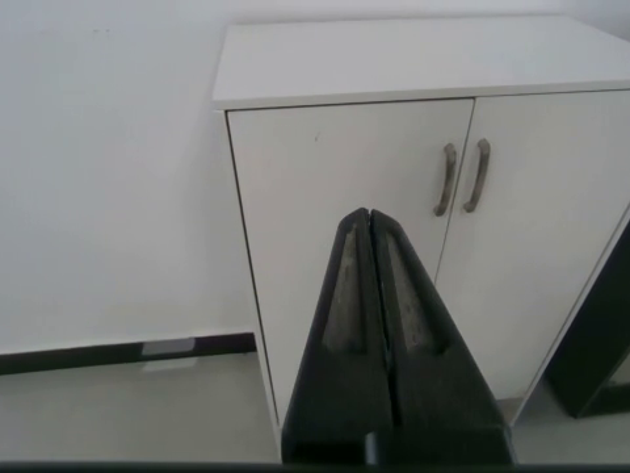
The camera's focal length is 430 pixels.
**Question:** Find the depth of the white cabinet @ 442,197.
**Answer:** around 0.535 metres

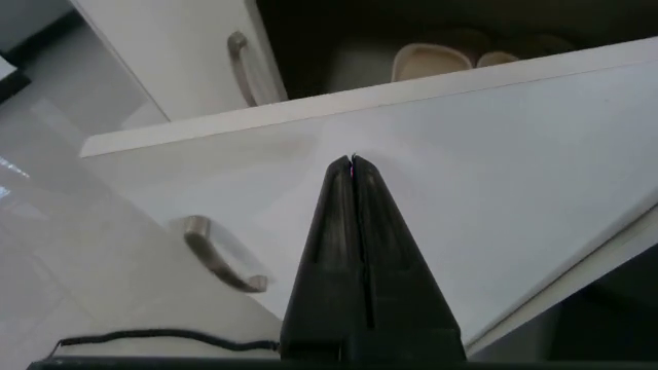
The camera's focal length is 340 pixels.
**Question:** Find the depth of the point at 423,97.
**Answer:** around 0.149 metres

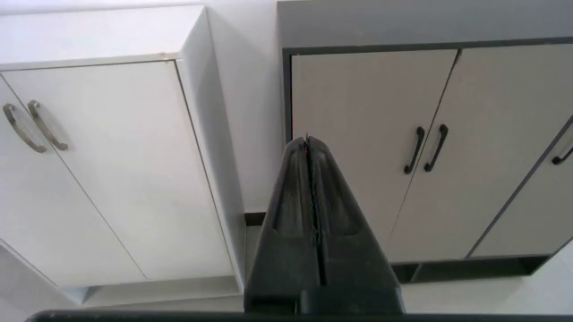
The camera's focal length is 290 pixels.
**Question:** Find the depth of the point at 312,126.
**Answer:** around 0.605 metres

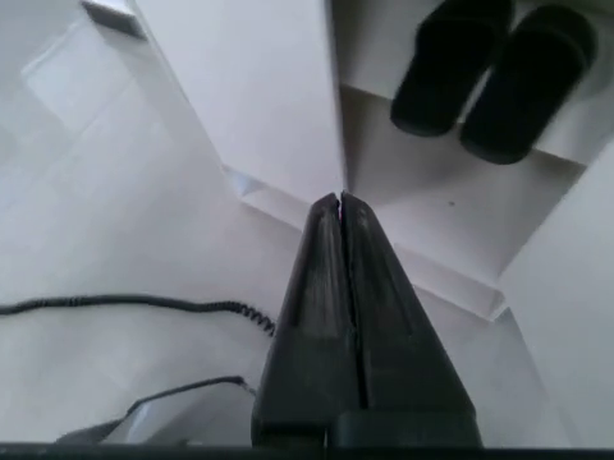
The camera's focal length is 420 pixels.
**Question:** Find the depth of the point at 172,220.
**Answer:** around 0.933 metres

